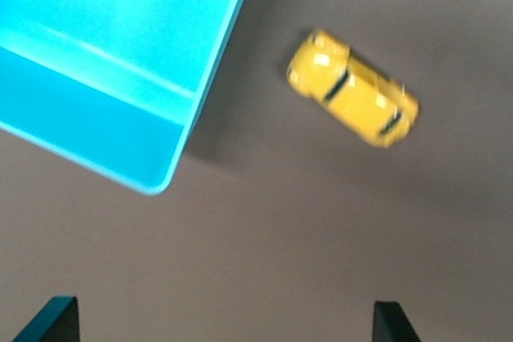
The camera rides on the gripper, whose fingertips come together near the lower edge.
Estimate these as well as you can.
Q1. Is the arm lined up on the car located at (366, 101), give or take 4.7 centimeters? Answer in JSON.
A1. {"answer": false}

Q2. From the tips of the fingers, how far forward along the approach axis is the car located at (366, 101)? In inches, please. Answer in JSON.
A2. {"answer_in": 8.4}

